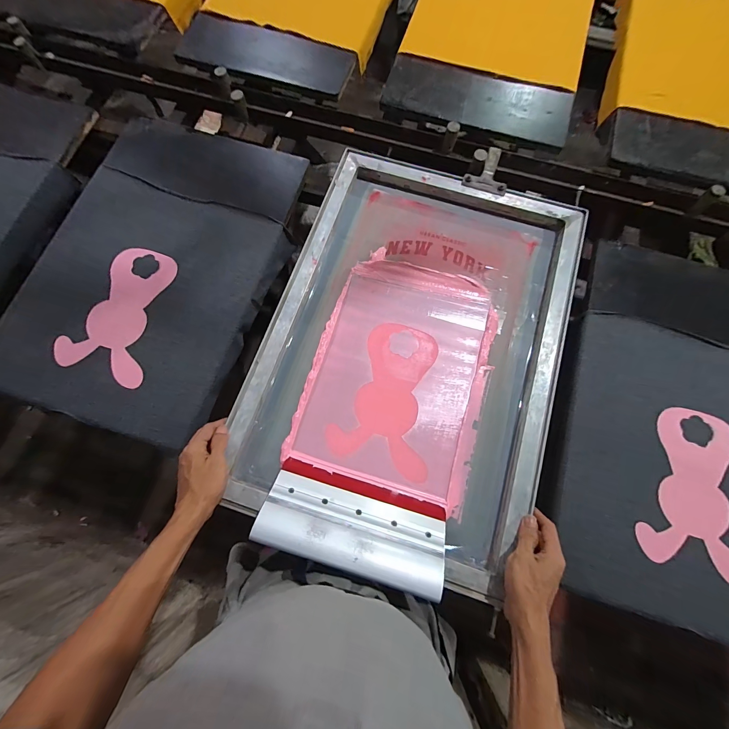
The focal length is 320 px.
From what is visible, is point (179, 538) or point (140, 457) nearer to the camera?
point (179, 538)

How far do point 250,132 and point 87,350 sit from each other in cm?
62.1

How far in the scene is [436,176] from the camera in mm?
597

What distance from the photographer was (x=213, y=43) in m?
0.722

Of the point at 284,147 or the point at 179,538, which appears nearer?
the point at 179,538

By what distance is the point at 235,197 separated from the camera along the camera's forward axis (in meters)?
0.678

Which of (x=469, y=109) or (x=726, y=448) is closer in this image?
(x=726, y=448)

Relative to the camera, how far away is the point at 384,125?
68.7 centimetres

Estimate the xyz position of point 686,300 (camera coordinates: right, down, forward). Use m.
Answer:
(0.586, -0.116, 0.575)

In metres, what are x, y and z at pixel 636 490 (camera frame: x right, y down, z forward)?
(0.427, 0.197, 0.496)

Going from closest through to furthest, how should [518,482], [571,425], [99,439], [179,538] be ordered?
[179,538] < [518,482] < [571,425] < [99,439]

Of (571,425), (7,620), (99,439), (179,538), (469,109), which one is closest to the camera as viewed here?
(179,538)

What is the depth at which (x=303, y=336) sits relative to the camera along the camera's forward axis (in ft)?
1.794

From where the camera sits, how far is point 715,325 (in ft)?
1.832

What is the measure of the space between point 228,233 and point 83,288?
272mm

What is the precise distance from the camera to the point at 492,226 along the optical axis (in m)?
0.610

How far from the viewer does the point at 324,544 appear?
403mm

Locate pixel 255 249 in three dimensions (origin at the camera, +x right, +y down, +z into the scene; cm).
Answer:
(-20.2, -21.3, 58.6)

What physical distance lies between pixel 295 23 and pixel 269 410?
1065 mm

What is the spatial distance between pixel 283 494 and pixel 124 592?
0.186 m

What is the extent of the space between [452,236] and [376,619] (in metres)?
0.602

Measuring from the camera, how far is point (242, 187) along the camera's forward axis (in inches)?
26.80

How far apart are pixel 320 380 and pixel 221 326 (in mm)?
201
